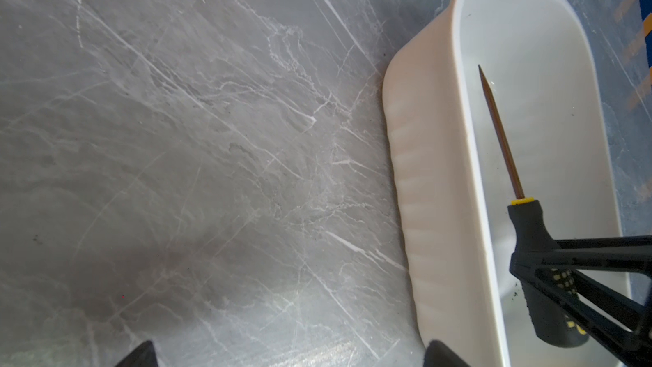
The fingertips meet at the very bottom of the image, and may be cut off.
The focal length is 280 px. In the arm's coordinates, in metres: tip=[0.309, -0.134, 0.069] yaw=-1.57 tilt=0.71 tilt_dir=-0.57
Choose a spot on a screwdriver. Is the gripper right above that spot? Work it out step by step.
Screwdriver: pixel (558, 330)
Spot straight below the gripper: (245, 315)
Error right in the image: about 0.195 m
Error up in the image: about -0.020 m
Image right, in the arm's axes = (cos(yaw), sin(yaw)) = (cos(-1.57), sin(-1.57)) = (0.001, -1.000)
Image up, in the arm's axes = (-sin(yaw), cos(yaw)) = (1.000, 0.001)
Move = error right * image right + error up * image up = 0.195 * (0.001, -1.000) + (-0.020) * (1.000, 0.001) = (-0.020, -0.195) m
New position = tip + move = (0.309, -0.134) + (-0.020, -0.195) = (0.289, -0.329) m
Length of the move = sqrt((-0.020)^2 + (-0.195)^2) = 0.196 m
Lined up (within 0.02 m)? 0.196 >= 0.02, so no
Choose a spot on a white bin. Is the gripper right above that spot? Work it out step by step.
White bin: pixel (508, 25)
Spot straight below the gripper: (245, 315)
Error right in the image: about 0.177 m
Error up in the image: about 0.178 m
Image right, in the arm's axes = (cos(yaw), sin(yaw)) = (cos(-1.57), sin(-1.57)) = (0.001, -1.000)
Image up, in the arm's axes = (-sin(yaw), cos(yaw)) = (1.000, 0.001)
Move = error right * image right + error up * image up = 0.177 * (0.001, -1.000) + 0.178 * (1.000, 0.001) = (0.178, -0.177) m
New position = tip + move = (0.309, -0.134) + (0.178, -0.177) = (0.487, -0.311) m
Length of the move = sqrt(0.178^2 + (-0.177)^2) = 0.251 m
Lined up (within 0.02 m)? 0.251 >= 0.02, so no
